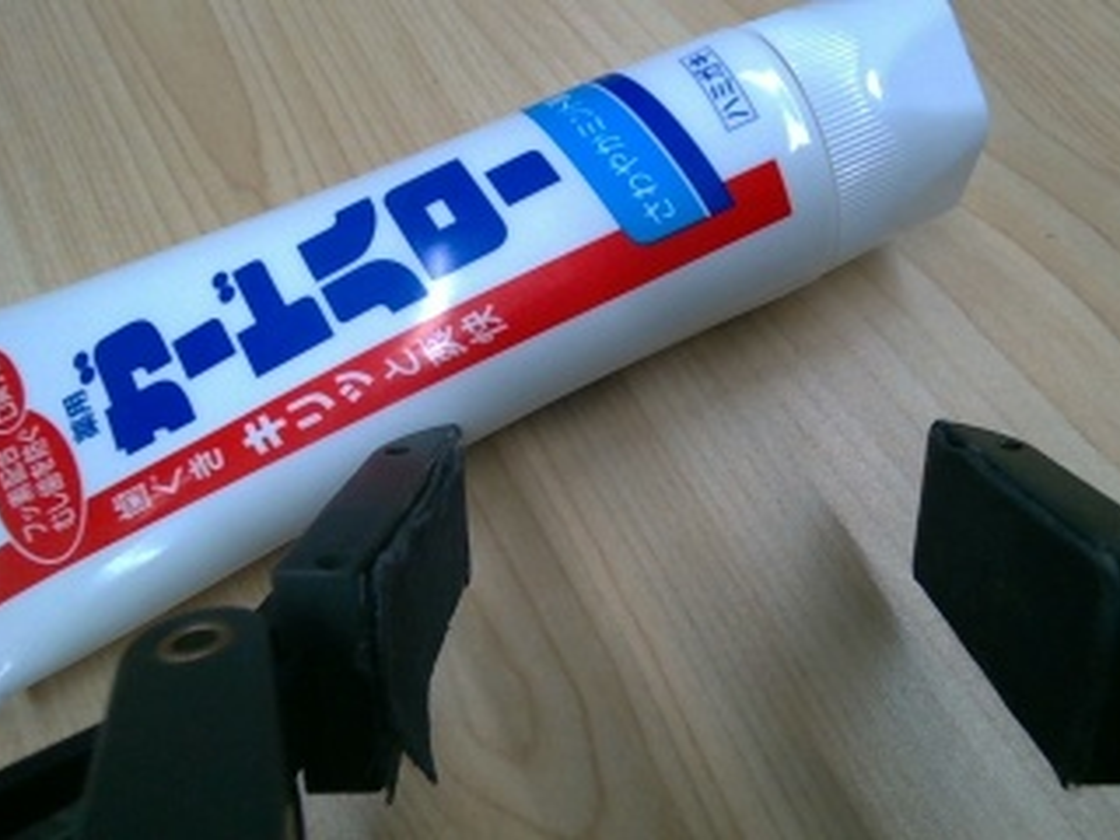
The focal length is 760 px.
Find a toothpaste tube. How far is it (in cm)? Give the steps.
Position in the image: (180, 393)
Opposite edges: (371, 175), (502, 426)
Size in pixels = √((502 − 371)² + (426 − 175)²) = 283 px
True size ≈ 4.0 cm
Depth = focal length × true size / size in pixels = 760 × 4.0 / 283 = 10.7 cm
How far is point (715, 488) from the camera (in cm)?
12.1
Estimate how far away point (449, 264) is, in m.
0.102
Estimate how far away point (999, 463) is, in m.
0.081
